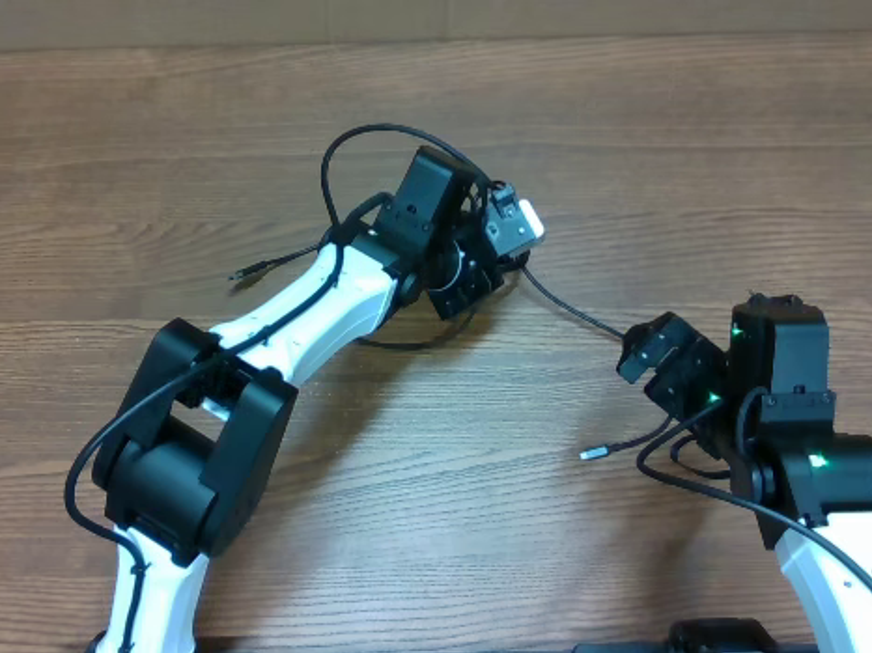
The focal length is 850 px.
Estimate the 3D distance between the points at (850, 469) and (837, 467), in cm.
0.8
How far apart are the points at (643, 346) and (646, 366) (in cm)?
1.8
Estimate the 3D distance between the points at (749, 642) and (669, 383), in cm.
21.4
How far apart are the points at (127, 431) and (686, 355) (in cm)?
43.9
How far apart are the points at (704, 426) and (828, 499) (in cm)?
14.8
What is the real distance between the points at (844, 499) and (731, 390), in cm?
15.1
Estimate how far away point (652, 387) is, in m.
0.69
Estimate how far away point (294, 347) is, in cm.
54.0
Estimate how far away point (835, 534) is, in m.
0.50
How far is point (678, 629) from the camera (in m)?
0.72
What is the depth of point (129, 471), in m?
0.52
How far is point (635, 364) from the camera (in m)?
0.72
